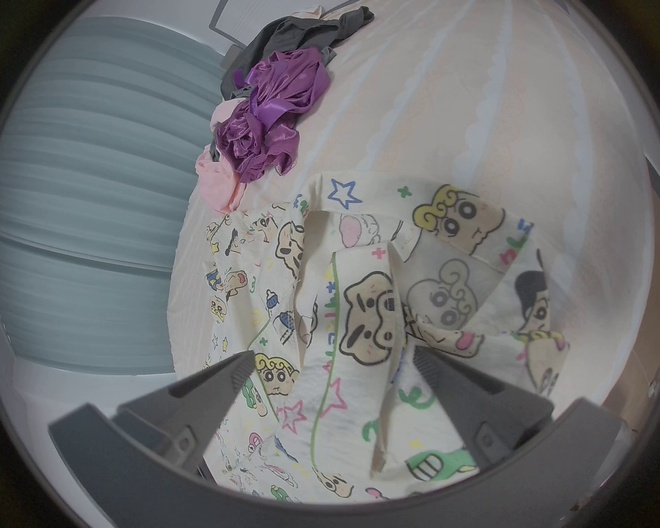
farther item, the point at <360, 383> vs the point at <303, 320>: point at <303, 320>
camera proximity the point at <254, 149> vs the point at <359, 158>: point at <359, 158>
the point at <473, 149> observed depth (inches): 3
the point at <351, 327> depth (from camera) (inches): 4
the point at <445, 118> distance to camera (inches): 4
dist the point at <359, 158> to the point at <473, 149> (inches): 4
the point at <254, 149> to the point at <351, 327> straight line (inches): 11
